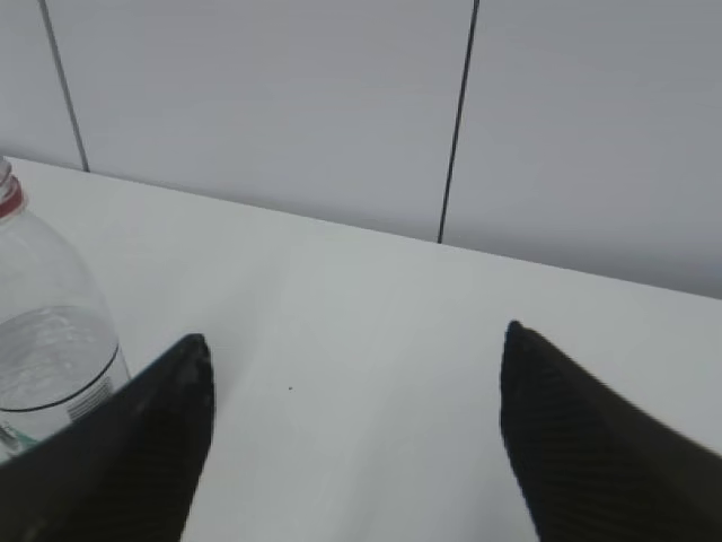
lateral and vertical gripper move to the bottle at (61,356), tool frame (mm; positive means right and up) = (-124, -65)
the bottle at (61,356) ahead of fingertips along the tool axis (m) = 0.101
